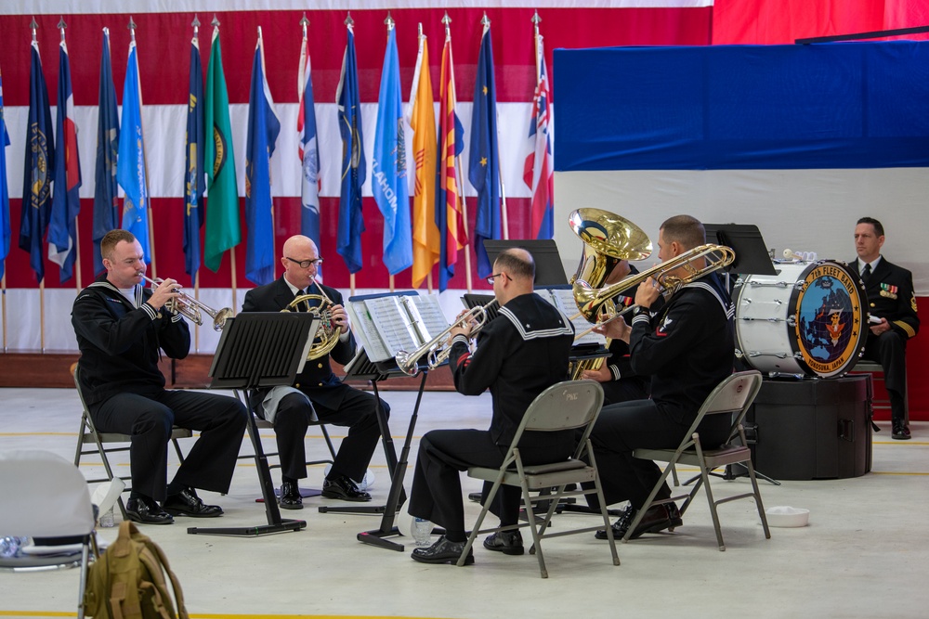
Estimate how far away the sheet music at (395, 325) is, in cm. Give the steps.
Opposite edges: (381, 297), (406, 351)
Physical size ≈ 29.1 cm
Apparent size = √((406 − 381)² + (351 − 297)²) = 60 px
Focal length ≈ 2250 px
Depth = focal length × physical size ÷ apparent size = 2250 × 29.1 ÷ 60 = 1091.2 cm
